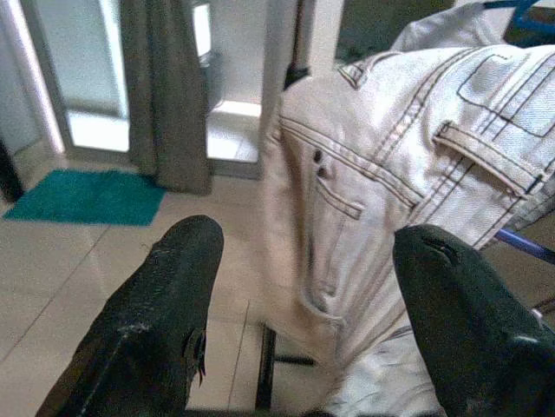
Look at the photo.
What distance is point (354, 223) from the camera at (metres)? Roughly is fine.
0.27 m
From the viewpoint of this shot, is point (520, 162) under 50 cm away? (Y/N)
Y
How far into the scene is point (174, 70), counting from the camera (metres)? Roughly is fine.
1.06 m
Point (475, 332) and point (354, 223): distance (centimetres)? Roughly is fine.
21 cm
